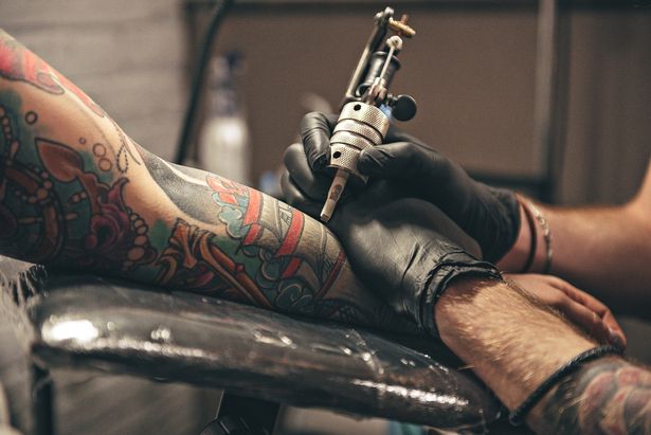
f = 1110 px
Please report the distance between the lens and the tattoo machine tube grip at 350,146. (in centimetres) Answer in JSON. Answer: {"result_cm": 77.3}
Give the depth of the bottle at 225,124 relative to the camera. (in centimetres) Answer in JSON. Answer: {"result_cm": 152.7}
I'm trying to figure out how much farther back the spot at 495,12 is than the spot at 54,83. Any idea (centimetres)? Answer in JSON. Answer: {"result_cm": 66.6}
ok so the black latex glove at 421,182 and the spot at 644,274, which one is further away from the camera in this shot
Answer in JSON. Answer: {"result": "spot at 644,274"}
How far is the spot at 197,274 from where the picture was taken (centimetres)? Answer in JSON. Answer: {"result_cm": 76.2}
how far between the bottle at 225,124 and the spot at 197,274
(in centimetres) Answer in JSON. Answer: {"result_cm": 78.5}
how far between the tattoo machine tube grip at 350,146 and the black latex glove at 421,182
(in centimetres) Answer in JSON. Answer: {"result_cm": 7.3}
